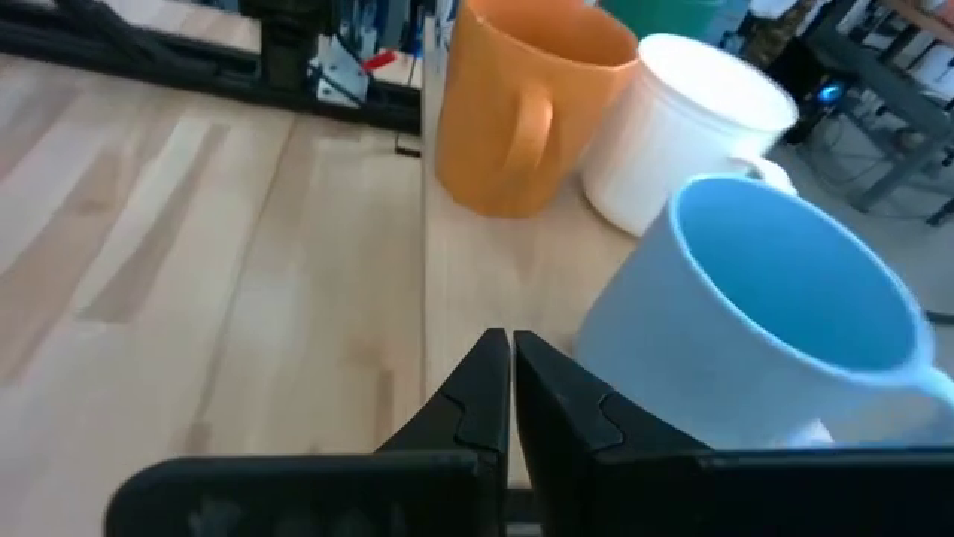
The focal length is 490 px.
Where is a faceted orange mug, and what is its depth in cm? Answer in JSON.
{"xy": [541, 64], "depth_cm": 19.4}
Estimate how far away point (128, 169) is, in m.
0.41
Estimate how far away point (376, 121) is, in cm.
53.6
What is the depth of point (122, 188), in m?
0.39
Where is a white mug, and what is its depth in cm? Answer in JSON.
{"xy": [704, 112], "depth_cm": 22.1}
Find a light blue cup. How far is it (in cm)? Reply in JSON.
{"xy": [756, 328], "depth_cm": 12.9}
